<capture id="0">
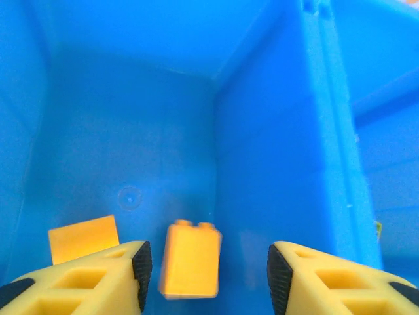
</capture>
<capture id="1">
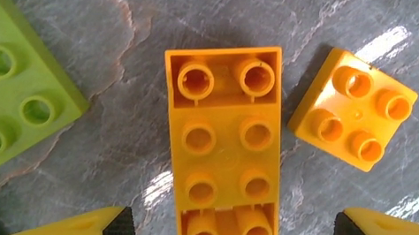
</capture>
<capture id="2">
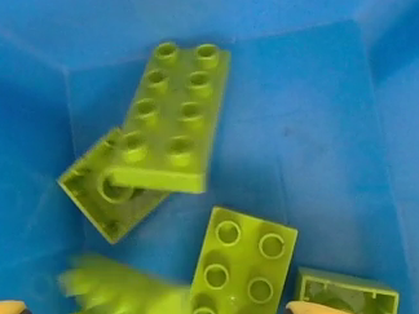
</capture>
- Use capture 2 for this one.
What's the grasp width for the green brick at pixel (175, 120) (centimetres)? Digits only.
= 3
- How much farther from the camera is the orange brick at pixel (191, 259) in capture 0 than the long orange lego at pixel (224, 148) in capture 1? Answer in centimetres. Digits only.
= 5
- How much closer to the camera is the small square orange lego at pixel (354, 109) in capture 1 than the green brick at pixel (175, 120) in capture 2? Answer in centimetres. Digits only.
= 7
